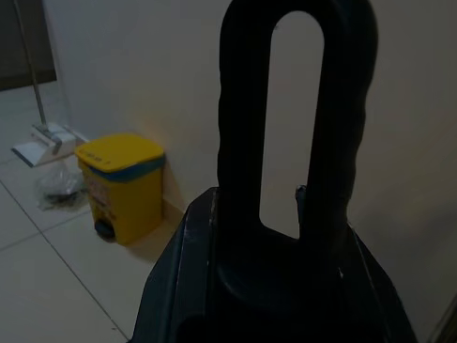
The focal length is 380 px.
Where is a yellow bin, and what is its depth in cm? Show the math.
Pixel: (121, 165)
Edges: (89, 197), (162, 178)
Span in pixels = √((162 − 89)² + (197 − 178)²) = 75 px
Actual span ≈ 20.3 cm
Distance from the camera = focal length × actual span / span in pixels = 380 × 20.3 / 75 = 102.9 cm
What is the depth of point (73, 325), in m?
0.83
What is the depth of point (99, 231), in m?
1.06
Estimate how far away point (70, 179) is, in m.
1.19
